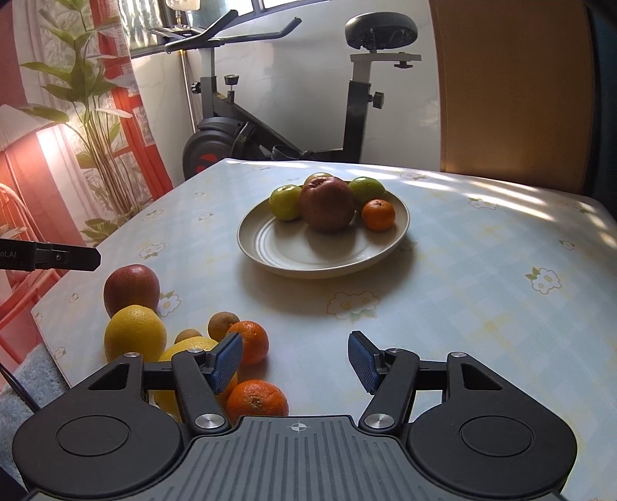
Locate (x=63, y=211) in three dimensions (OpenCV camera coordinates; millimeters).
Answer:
(-664, -166, 610)

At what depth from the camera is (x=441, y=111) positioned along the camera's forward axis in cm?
41.5

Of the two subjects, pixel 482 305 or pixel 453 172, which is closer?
pixel 482 305

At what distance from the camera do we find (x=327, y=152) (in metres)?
0.895

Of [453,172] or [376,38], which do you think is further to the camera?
[376,38]

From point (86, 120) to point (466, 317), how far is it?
0.974 meters

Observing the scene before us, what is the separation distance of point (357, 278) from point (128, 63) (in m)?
0.985

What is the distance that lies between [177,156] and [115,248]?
3.321 feet

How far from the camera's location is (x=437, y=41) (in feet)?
1.069

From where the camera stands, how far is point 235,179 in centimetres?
56.1

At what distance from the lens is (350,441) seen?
0.050 metres

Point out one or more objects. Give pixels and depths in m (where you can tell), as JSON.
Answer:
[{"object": "leafy plant", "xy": [93, 99], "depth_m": 0.584}, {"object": "plate", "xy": [309, 266]}, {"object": "exercise bike", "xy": [258, 130], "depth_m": 0.955}, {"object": "red apple", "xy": [131, 289], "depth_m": 0.251}, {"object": "red curtain", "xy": [23, 184]}, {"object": "lemon", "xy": [134, 331], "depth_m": 0.204}]

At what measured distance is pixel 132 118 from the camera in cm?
73.4

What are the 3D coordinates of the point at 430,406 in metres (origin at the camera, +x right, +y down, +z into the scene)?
(0.089, 0.091, 0.162)

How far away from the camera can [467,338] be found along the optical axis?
0.650ft

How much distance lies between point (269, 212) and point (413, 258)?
0.197 metres

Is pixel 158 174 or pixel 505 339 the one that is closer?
pixel 505 339

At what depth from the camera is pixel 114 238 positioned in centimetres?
47.1
